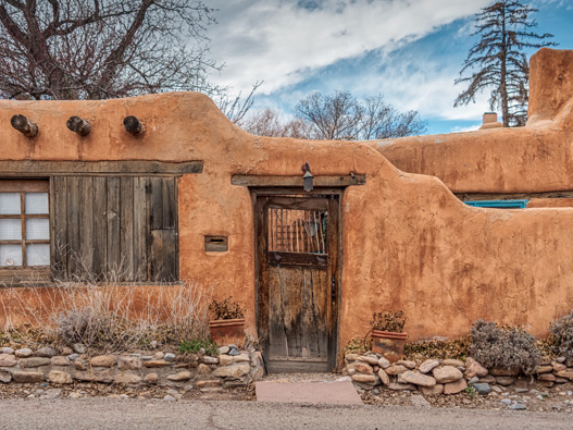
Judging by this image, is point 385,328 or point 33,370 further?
point 385,328

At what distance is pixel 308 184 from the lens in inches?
221

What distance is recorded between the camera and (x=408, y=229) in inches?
232

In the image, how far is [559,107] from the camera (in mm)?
8773

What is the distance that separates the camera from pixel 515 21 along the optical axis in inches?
740

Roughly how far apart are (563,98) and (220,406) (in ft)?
27.1

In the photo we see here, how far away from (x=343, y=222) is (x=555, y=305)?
289cm

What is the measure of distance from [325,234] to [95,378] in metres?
3.23

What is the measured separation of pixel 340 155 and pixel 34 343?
4.24 meters

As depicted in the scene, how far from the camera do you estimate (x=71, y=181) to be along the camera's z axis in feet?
18.1

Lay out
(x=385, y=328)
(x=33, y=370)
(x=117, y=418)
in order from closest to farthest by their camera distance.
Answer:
1. (x=117, y=418)
2. (x=33, y=370)
3. (x=385, y=328)

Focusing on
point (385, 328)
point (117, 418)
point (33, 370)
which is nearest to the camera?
point (117, 418)

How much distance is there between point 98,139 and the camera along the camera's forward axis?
218 inches

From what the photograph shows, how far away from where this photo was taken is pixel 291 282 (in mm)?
6053

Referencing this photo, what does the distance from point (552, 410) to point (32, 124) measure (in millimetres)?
6714

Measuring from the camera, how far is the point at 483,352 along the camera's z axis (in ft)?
18.2

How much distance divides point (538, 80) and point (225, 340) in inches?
304

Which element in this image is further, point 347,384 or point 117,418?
point 347,384

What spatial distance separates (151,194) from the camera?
5.63m

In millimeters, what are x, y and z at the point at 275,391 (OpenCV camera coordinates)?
(-123, 1928, 4995)

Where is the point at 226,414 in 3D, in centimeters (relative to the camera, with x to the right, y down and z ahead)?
(-58, 192, 437)

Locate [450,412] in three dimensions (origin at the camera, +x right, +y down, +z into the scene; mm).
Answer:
(1719, 2068, 4883)

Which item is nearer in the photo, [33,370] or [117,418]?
[117,418]
